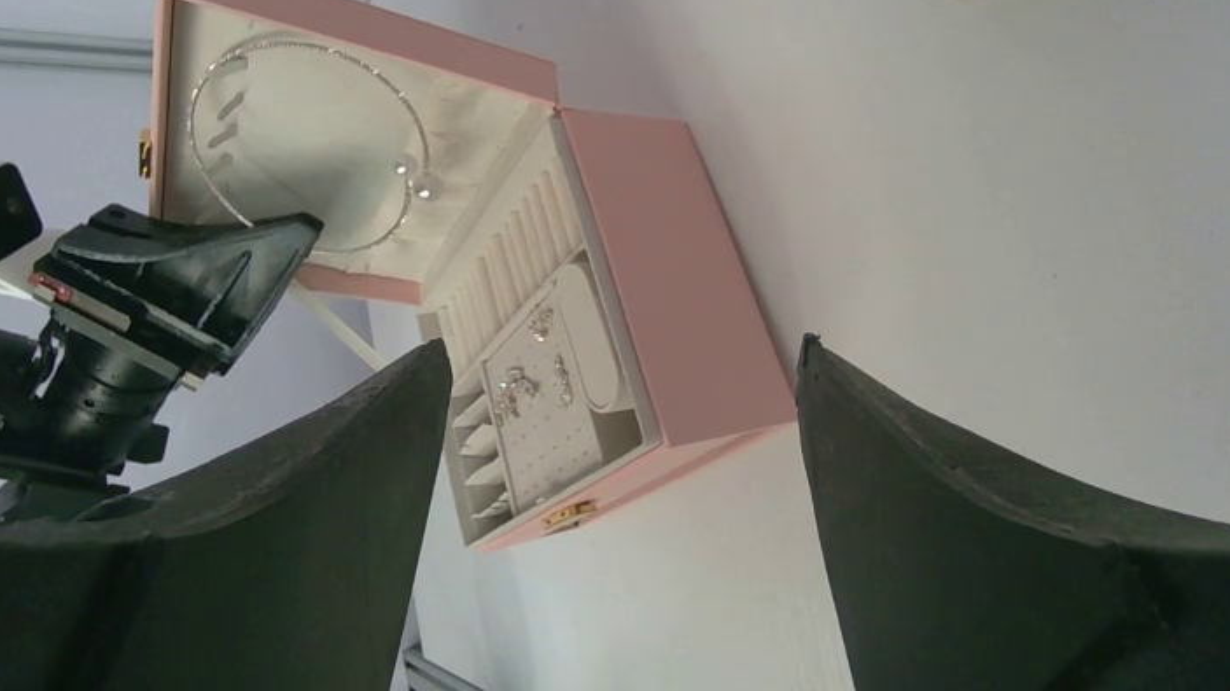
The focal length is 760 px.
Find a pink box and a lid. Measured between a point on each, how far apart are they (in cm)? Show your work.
Pink box: pixel (564, 263), depth ≈ 38.2 cm
Lid: pixel (342, 112), depth ≈ 37.6 cm
Offset in the image plane ≈ 13.4 cm
Depth offset = 38.2 − 37.6 = 0.6 cm
Distance = √(offset in the image plane² + depth offset²) = √(13.4² + 0.6²) = 13.4 cm
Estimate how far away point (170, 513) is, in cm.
6.8
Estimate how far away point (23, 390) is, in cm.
38.7
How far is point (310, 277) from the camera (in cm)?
49.4
